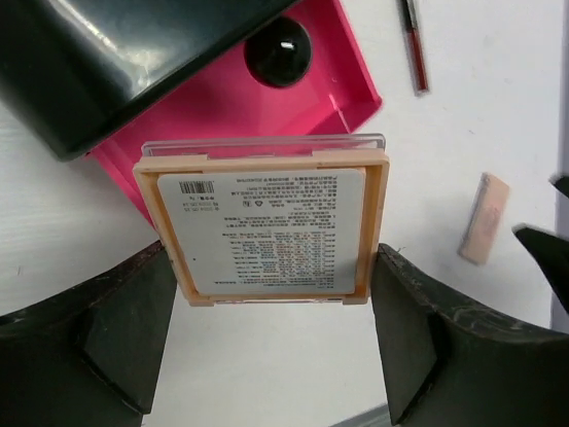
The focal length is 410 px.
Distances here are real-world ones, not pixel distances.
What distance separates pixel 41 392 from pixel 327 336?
355 mm

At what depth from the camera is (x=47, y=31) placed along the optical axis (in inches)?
4.31

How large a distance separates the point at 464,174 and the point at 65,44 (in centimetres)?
45.0

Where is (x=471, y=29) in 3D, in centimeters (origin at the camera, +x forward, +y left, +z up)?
(44.9, -21.3, 21.0)

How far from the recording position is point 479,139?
476 millimetres

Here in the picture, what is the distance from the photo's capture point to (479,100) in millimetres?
469

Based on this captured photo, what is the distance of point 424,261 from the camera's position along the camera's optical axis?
45.3 cm

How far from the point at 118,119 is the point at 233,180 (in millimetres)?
42

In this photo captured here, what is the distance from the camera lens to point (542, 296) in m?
0.581

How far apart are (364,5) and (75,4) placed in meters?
0.328

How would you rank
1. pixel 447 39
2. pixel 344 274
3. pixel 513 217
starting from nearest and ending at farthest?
pixel 344 274 < pixel 447 39 < pixel 513 217

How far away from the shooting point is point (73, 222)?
28.2 centimetres

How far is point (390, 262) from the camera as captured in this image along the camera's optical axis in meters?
0.119

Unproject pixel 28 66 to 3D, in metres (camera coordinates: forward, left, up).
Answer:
(0.110, 0.071, 0.041)

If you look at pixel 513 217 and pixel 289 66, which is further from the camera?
pixel 513 217

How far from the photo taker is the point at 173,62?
126 mm

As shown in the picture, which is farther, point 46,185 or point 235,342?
point 235,342

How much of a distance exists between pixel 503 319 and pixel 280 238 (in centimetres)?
6.7

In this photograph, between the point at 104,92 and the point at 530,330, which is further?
the point at 104,92

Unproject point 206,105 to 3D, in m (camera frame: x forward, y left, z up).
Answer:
(0.256, 0.050, 0.069)

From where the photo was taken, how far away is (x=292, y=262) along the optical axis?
13.5 cm

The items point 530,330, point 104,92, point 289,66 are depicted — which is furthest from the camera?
point 289,66

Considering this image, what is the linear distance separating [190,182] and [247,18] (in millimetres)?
63
